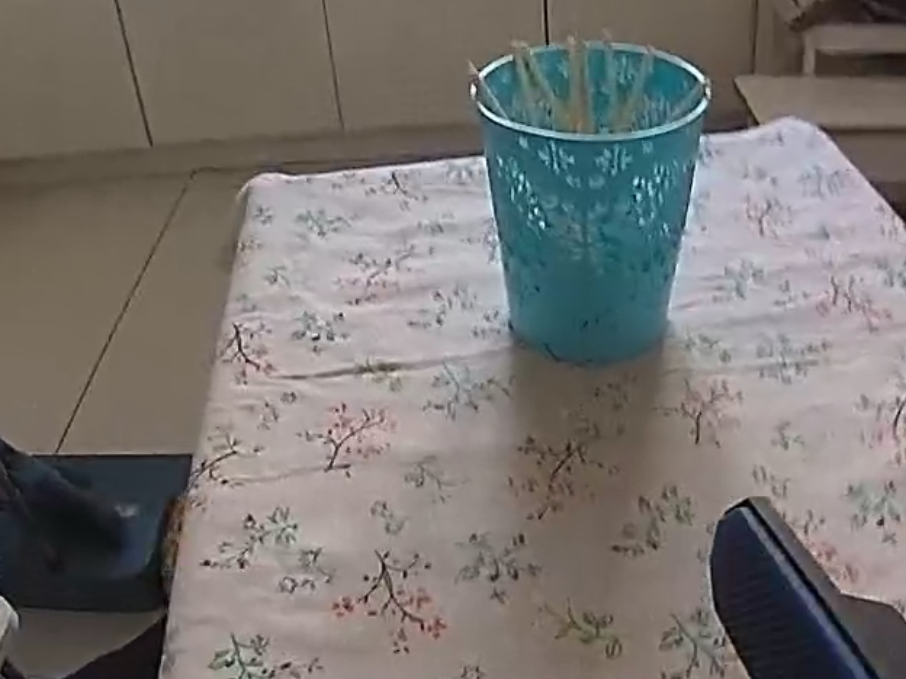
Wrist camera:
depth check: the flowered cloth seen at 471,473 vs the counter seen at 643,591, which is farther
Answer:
flowered cloth
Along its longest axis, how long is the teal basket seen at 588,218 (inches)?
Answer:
7.6
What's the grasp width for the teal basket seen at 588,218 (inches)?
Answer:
4.4
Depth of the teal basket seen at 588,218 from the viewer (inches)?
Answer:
18.0
